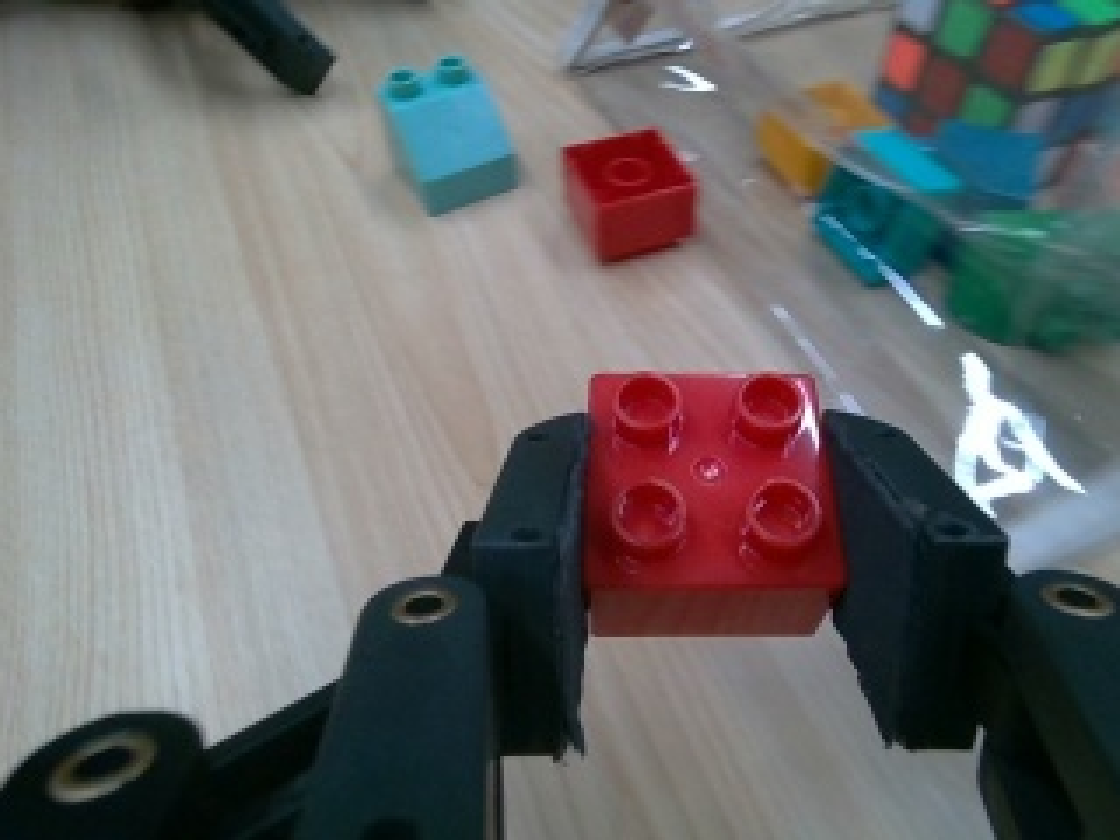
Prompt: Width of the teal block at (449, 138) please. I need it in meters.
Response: ~0.03 metres

